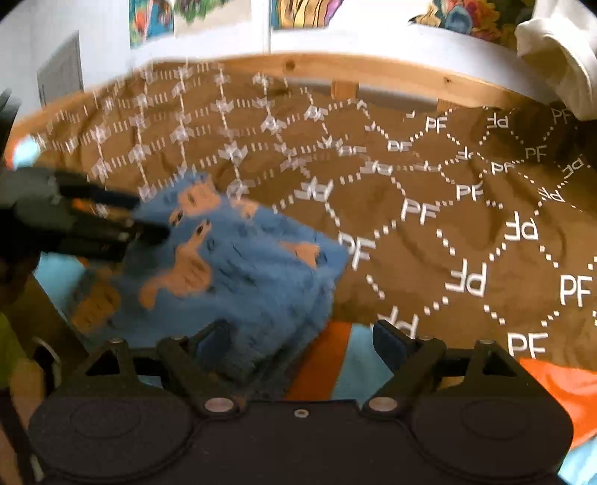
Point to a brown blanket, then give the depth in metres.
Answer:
(466, 231), 0.201 metres

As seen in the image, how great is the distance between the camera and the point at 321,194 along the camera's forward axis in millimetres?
257

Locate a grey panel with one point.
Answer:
(59, 71)

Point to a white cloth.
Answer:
(560,63)

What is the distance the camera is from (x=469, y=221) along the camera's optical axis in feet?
0.681

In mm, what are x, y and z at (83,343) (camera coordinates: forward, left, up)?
(172, 184, -74)

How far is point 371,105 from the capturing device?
40.2 cm

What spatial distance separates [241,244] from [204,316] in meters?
0.059

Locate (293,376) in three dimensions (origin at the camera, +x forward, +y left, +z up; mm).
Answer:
(161, 5, -75)

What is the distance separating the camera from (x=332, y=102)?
412mm

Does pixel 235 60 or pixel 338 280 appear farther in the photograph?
pixel 235 60

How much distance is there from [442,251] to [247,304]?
15.2cm

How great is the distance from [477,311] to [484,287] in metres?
0.020

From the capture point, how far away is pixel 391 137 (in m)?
0.355

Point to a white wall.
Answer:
(335, 40)

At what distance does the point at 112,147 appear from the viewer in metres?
0.338

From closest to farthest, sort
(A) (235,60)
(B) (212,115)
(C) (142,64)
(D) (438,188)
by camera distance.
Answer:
(D) (438,188), (B) (212,115), (A) (235,60), (C) (142,64)

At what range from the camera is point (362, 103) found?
1.323ft

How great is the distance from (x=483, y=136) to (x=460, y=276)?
0.764 feet

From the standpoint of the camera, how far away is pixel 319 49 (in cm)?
44.4

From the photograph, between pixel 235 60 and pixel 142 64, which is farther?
pixel 142 64
